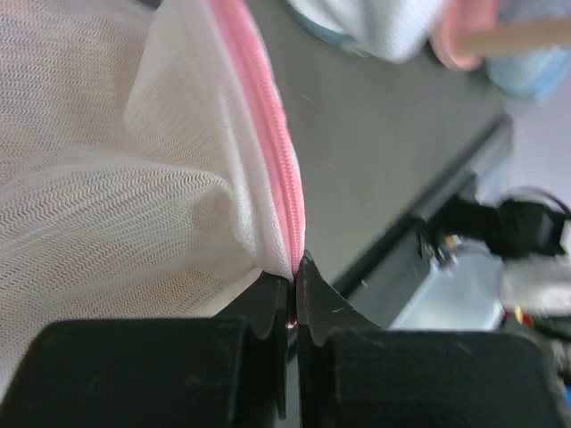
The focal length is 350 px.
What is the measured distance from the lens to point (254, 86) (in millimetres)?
104

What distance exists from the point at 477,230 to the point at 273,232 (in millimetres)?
491

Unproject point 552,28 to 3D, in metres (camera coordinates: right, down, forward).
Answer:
(0.252, -0.178, 0.331)

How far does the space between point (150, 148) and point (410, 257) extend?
415mm

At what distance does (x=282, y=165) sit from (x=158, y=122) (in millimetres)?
96

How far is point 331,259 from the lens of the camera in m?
0.37

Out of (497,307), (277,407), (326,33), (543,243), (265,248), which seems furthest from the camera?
(497,307)

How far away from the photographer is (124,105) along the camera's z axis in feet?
0.62

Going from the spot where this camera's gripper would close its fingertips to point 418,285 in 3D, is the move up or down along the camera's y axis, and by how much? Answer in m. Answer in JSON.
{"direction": "down", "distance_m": 0.092}

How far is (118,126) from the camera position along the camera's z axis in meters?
0.19

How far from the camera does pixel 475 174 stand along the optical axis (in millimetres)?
605

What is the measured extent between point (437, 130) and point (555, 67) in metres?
0.20

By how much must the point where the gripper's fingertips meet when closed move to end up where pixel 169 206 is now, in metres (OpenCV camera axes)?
(-0.057, -0.023, 0.013)

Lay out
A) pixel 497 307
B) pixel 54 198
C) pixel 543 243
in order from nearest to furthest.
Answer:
pixel 54 198
pixel 543 243
pixel 497 307

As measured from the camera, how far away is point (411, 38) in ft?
0.93

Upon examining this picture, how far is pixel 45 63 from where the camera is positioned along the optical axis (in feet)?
0.55

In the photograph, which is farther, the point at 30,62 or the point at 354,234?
the point at 354,234

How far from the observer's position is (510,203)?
1.552ft

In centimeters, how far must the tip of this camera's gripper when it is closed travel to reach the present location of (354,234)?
25.4

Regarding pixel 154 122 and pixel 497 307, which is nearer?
pixel 154 122

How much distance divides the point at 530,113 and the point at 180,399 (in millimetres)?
853

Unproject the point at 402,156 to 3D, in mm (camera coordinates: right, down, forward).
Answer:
(139, -72, 428)

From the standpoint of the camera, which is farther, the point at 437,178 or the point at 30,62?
the point at 437,178

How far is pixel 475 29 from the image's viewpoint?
381 mm

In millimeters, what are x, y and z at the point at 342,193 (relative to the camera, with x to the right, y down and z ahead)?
(53, -22, 358)

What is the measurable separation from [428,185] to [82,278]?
45.6 centimetres

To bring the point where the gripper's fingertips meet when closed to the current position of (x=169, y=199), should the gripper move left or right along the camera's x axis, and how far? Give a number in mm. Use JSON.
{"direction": "left", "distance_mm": 57}
